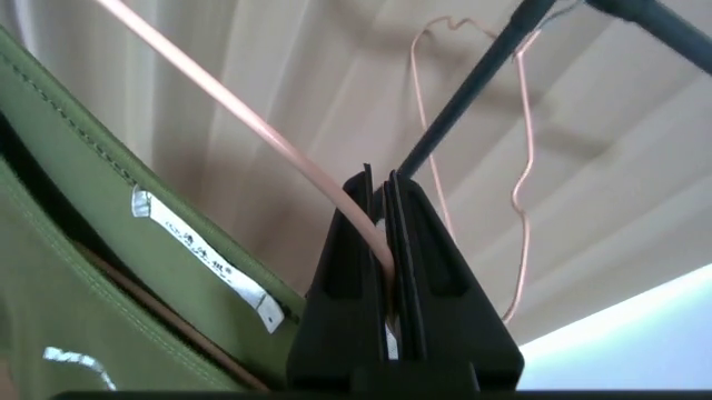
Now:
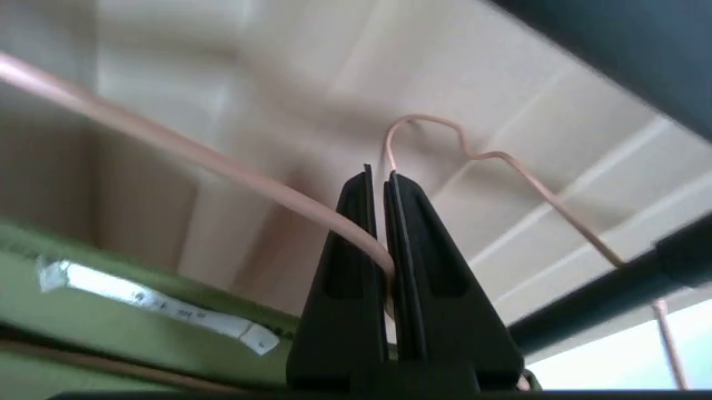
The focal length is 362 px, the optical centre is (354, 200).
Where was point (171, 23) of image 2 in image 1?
out of view
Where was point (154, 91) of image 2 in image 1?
out of view
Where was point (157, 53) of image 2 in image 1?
out of view
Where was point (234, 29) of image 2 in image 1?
out of view
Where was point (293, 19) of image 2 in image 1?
out of view
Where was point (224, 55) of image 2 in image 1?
out of view
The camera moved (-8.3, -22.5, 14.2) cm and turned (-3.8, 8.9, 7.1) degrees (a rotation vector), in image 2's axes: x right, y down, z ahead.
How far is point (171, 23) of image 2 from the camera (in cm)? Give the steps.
Same point in image 1: out of view, so can't triangulate
Depth by eye ≈ 23.3 cm
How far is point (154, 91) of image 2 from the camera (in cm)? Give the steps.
Same point in image 1: out of view, so can't triangulate
Depth by eye ≈ 27.1 cm
